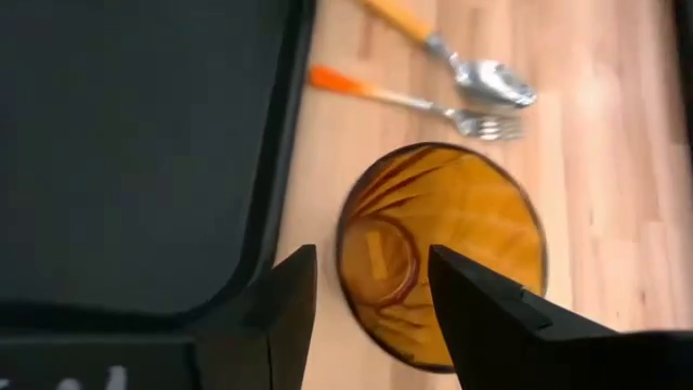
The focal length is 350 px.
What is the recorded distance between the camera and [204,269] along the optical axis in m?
0.224

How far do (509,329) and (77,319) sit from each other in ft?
0.770

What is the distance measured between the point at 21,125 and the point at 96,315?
13.0 centimetres

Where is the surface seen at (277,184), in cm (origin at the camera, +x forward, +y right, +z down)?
(22.8, -4.3, -0.8)

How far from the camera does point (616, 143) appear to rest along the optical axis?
1.038ft

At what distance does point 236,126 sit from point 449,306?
0.204 metres

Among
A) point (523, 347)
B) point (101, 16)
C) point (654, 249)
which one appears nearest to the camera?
point (523, 347)

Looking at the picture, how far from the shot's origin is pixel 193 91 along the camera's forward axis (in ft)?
0.802

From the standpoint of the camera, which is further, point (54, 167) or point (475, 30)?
point (475, 30)

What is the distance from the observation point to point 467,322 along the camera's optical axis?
0.264 feet

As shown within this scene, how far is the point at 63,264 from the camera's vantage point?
20.8 cm

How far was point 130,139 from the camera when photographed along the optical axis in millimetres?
230

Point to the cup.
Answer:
(466, 206)

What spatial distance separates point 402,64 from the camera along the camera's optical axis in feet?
0.935

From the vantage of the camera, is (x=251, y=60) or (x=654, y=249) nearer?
(x=251, y=60)

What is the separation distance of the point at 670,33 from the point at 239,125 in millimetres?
433

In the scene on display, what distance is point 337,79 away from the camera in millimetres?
268

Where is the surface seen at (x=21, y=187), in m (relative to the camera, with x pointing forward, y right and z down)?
(0.211, -0.197, -0.006)
